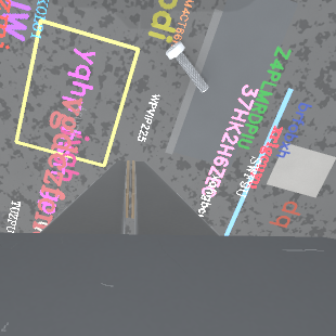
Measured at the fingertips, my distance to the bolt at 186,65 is 11.1 centimeters.
